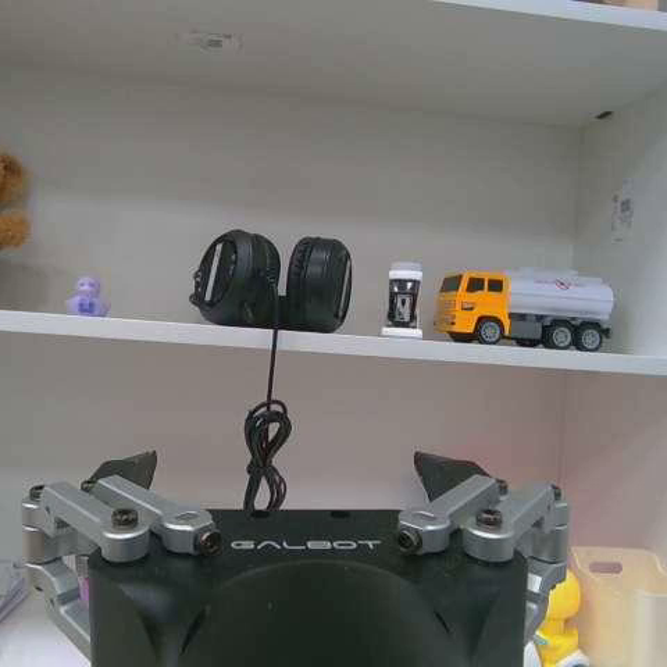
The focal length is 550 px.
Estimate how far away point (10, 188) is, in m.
0.67
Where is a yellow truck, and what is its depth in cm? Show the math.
Location: (552, 309)
Opposite edges: (438, 301), (610, 313)
Size in pixels = sqrt((610 - 438)^2 + (313 - 301)^2) = 172 px
Actual size: about 20.0 cm
Distance from the camera = focal length * actual size / size in pixels = 550 * 20.0 / 172 = 64.0 cm
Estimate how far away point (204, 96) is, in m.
0.72
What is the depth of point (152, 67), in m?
0.68
